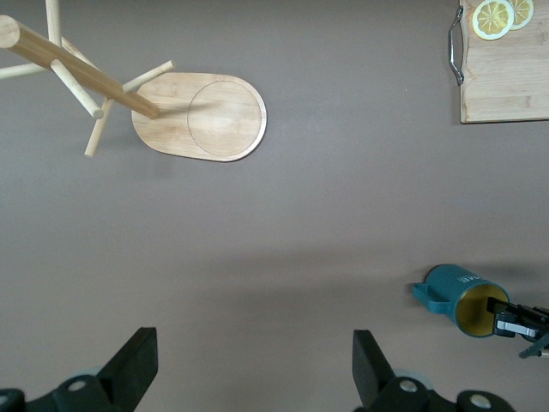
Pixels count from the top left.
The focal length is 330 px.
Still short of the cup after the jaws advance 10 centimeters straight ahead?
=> Yes
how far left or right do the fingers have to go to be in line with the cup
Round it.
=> 26 centimeters right
